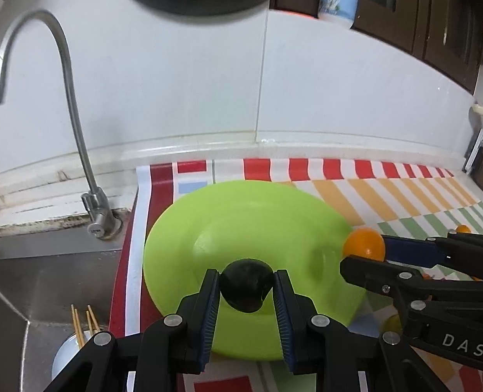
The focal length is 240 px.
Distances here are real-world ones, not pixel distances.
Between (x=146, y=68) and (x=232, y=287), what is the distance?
0.281 meters

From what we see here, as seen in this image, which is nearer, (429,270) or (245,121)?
(429,270)

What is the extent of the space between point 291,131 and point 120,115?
25.7 centimetres

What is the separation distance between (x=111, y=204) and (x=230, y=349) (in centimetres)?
25.1

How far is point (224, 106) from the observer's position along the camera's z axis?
31.5cm

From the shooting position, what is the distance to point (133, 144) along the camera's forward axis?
31.2 centimetres

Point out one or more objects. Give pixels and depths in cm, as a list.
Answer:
- near-black round fruit (247, 289): 10.9 cm

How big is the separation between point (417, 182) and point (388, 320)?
1.210 feet

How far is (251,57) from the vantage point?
0.280 m

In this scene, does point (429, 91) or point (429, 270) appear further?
point (429, 91)

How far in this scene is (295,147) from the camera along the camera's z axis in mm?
364

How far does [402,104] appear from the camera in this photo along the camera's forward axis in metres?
0.367

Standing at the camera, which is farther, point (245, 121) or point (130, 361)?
point (245, 121)

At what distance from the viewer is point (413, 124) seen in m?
0.401

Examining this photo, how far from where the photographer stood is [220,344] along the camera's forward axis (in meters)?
0.143

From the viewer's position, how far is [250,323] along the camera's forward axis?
0.548 feet

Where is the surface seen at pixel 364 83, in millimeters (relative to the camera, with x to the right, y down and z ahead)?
(203, -194, 330)

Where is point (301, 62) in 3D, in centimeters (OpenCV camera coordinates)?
(8.4, -19.3, 29.5)
